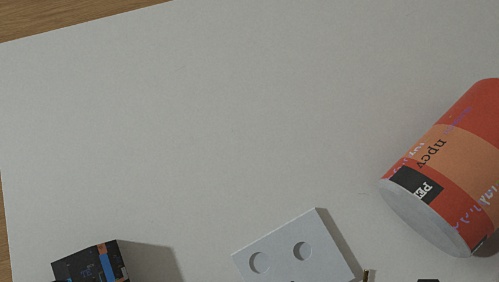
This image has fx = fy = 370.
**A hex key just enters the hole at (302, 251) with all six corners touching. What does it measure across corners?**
1.5 centimetres.

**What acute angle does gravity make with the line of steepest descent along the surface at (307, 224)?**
90°.

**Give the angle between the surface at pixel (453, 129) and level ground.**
55°.

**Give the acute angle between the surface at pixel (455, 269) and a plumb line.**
1°.

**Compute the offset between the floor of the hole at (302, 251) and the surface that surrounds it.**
0.4 centimetres.

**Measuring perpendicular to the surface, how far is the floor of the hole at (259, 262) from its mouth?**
0.3 centimetres.

